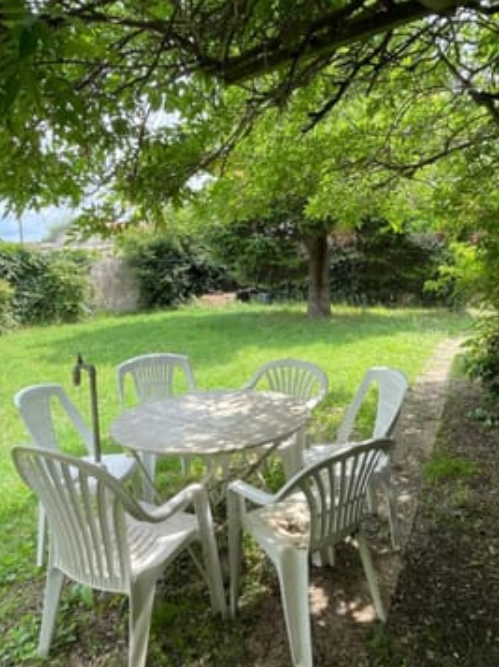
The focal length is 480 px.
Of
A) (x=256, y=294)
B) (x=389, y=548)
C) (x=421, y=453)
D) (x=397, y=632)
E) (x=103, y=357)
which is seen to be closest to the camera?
(x=397, y=632)

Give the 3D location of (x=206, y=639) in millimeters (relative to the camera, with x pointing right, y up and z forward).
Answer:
(-167, -1232, 1957)

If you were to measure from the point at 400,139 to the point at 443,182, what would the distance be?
0.68 m

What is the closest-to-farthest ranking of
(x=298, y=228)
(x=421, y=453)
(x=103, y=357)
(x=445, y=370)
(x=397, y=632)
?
(x=397, y=632), (x=421, y=453), (x=445, y=370), (x=103, y=357), (x=298, y=228)

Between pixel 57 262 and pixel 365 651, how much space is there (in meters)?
10.8

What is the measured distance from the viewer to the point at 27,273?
10.9 m

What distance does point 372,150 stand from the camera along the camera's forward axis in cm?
338

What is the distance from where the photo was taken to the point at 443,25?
1.87 m

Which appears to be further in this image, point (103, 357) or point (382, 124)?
point (103, 357)

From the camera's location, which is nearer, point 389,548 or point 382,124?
point 389,548

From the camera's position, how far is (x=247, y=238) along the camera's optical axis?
1063 cm

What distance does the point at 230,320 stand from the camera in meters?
9.92

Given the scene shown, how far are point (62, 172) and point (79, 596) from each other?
6.24ft

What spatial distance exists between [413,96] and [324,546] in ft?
8.04

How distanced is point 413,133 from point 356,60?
4.65 feet

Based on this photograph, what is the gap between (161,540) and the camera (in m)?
1.97

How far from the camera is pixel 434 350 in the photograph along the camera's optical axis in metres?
7.02

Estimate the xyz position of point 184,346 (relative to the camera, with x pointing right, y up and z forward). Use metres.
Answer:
(-1.02, -0.21, 7.66)

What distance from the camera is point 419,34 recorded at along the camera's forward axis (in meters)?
1.78

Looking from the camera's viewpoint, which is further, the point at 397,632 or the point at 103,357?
the point at 103,357

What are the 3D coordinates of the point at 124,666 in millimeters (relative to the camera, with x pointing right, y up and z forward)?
(-475, -1277, 1885)

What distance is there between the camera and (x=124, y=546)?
1713mm

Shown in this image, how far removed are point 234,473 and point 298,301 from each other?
9.61m
